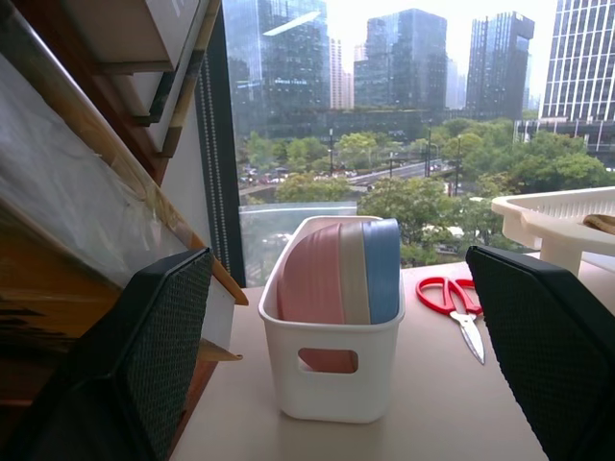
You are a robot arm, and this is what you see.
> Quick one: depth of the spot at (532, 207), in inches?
Somewhere near 20.0 inches.
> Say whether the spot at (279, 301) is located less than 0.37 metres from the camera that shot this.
Yes
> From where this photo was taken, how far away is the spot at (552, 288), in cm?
I'd say 7.0 centimetres.
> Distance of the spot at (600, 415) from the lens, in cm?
6.0 centimetres, roughly.
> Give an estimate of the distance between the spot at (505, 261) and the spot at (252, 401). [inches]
That's roughly 11.1 inches.
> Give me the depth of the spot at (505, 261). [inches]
About 3.4 inches.
